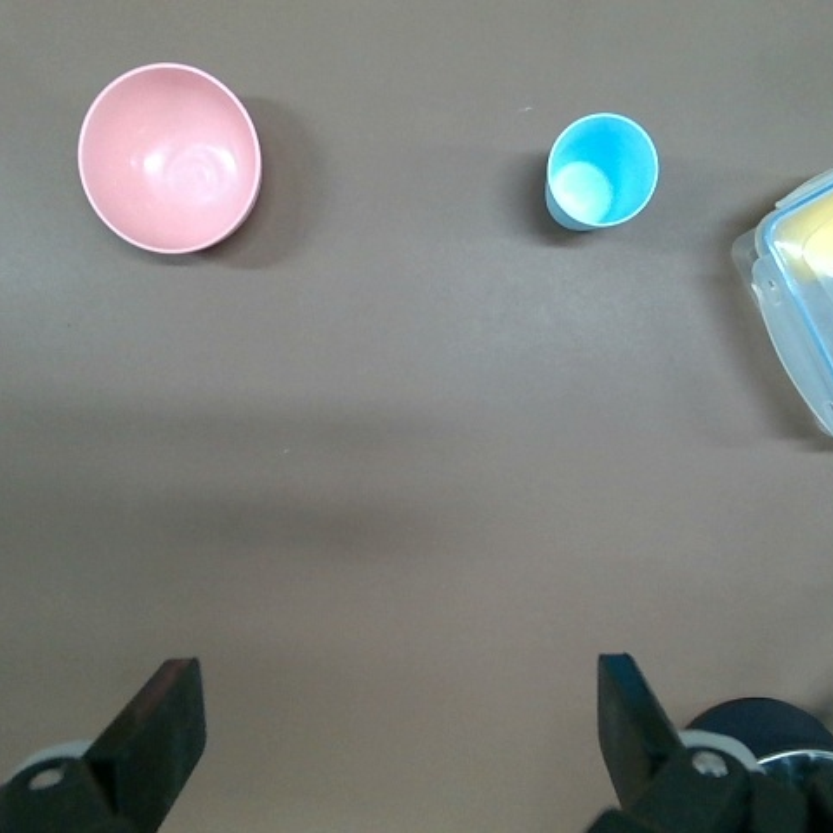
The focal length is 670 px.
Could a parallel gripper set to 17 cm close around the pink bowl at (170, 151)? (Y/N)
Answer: Y
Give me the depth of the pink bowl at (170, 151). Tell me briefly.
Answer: It's roughly 52.2 cm from the lens.
